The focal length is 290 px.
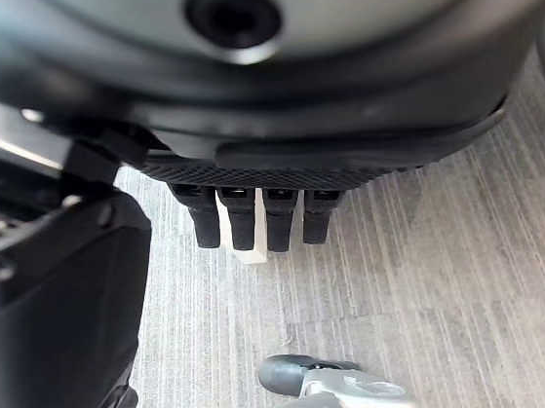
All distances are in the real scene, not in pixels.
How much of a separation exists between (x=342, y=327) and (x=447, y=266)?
244mm

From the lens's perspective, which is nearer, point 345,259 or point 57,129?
point 57,129

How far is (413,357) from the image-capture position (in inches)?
20.66

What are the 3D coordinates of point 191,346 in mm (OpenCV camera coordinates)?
(-162, 286, 581)

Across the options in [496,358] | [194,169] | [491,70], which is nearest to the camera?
[491,70]

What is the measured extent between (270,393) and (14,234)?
0.572 m

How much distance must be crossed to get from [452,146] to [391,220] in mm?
596

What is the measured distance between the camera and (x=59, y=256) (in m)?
0.067

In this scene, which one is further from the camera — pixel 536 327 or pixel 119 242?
pixel 536 327

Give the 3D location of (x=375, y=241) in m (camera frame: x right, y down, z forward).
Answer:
(0.215, 0.080, 0.608)

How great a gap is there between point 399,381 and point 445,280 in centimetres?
20.8

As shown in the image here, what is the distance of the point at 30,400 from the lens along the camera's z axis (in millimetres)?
63

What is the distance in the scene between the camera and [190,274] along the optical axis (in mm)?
639

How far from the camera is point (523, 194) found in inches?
23.66

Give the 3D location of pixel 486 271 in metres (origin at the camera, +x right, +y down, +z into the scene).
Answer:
(0.418, 0.131, 0.567)

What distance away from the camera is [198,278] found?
2.074 ft

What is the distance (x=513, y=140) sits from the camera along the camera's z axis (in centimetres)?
64.4

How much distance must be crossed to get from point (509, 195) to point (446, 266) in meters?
0.203

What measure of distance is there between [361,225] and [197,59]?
2.010 feet

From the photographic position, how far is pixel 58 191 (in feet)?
0.220

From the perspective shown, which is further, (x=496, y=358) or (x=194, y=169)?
(x=496, y=358)

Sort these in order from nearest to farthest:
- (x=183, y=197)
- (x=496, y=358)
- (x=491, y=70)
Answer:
1. (x=491, y=70)
2. (x=183, y=197)
3. (x=496, y=358)

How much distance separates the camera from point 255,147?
66 mm
